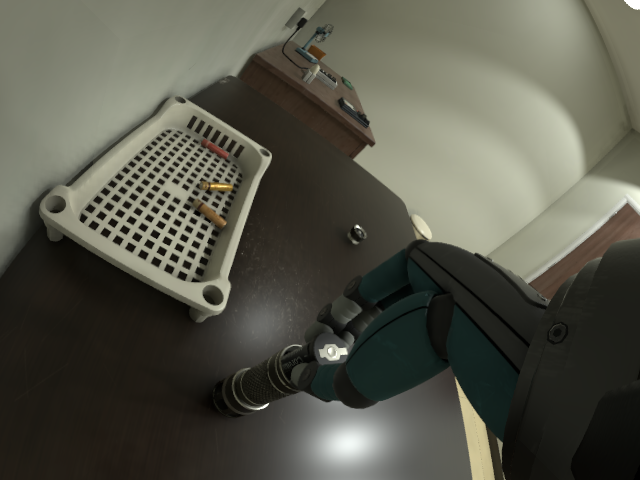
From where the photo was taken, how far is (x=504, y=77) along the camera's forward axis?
1578mm

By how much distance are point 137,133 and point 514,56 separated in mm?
2276

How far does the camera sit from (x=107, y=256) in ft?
0.569

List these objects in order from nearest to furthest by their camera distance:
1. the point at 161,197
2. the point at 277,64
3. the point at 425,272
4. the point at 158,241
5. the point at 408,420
1. the point at 425,272
2. the point at 158,241
3. the point at 161,197
4. the point at 408,420
5. the point at 277,64

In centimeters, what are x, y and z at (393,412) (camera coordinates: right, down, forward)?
(9.0, 21.0, 31.0)

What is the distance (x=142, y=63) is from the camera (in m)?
0.209

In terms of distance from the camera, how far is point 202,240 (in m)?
0.288

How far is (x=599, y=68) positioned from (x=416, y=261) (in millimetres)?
2918

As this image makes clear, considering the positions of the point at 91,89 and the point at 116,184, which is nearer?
the point at 91,89

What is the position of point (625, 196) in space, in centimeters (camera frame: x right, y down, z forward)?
(261.0, -37.2, 152.9)

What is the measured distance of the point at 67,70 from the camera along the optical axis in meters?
0.114

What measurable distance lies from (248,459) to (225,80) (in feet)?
2.254

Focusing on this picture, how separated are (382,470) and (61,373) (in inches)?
12.17

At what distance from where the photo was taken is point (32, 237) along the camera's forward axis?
6.30 inches

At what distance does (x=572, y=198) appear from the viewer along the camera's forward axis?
204.7 cm

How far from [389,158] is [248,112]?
1700 mm

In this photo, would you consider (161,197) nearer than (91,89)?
No

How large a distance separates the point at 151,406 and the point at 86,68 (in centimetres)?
24.2

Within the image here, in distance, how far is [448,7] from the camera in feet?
4.342

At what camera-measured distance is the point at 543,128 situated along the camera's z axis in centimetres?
177.8

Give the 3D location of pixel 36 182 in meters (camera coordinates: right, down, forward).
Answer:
(-0.213, -0.043, 0.146)

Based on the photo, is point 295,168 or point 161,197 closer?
point 161,197

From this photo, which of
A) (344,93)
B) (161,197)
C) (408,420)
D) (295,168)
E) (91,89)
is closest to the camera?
(91,89)
